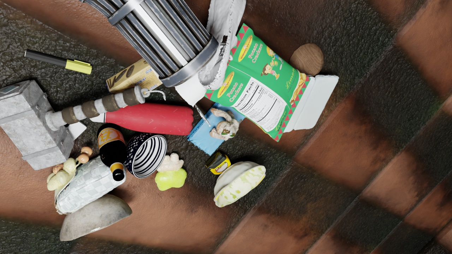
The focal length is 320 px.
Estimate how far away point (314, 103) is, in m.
0.96
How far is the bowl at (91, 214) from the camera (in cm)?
83.2
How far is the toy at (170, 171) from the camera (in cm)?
91.7
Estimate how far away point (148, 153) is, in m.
0.79
